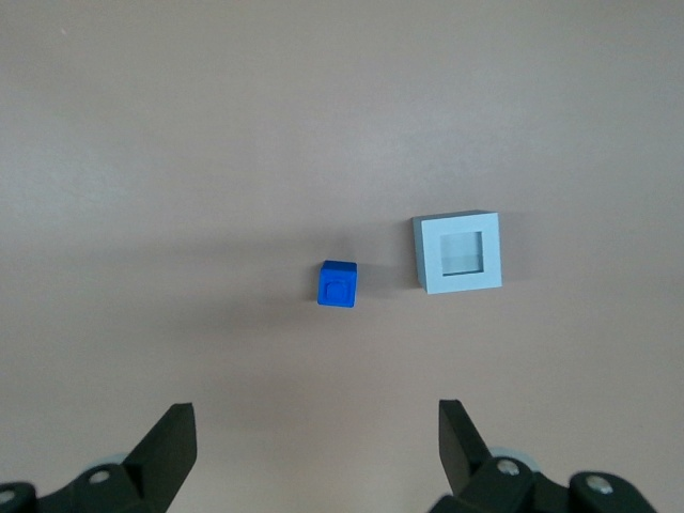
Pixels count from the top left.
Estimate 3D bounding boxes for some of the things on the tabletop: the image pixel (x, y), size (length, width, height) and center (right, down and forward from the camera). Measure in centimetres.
1. blue cube: [338, 280]; [4.8, 4.6, 6.6]; [-0.4, 3.4, 53.9] cm

